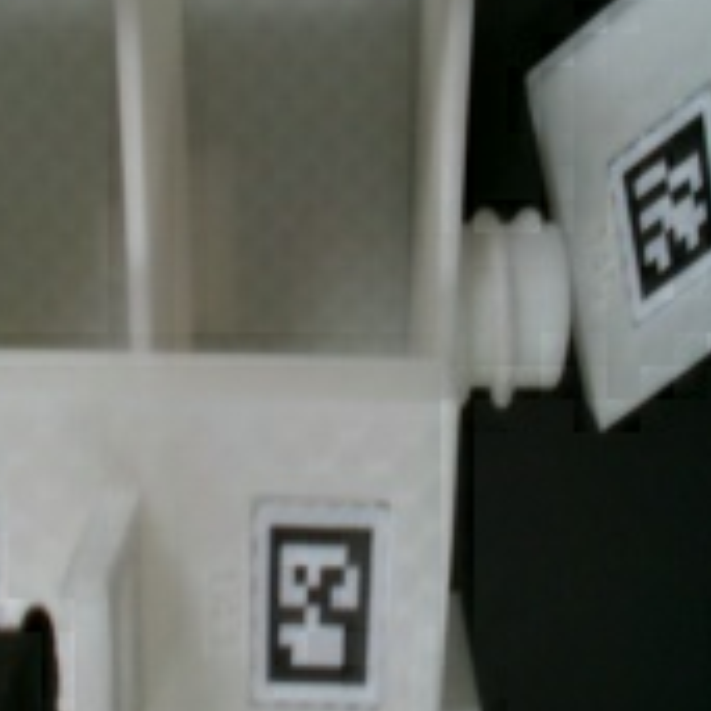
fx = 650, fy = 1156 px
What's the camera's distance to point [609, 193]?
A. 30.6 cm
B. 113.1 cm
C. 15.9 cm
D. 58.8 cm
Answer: C
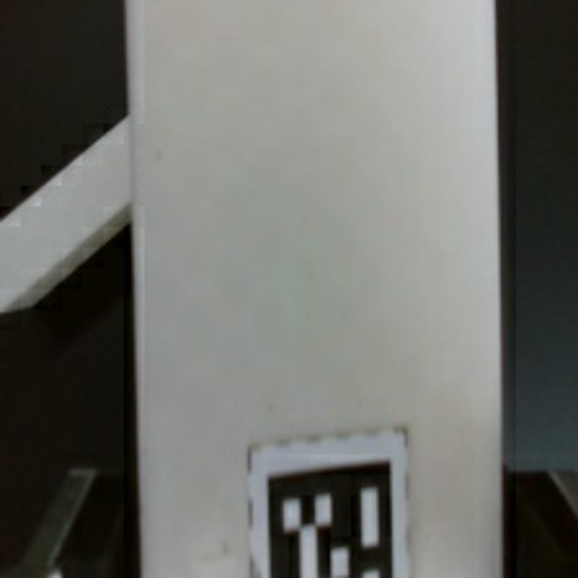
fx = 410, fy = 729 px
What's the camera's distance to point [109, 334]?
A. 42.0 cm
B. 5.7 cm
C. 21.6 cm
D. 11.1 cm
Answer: C
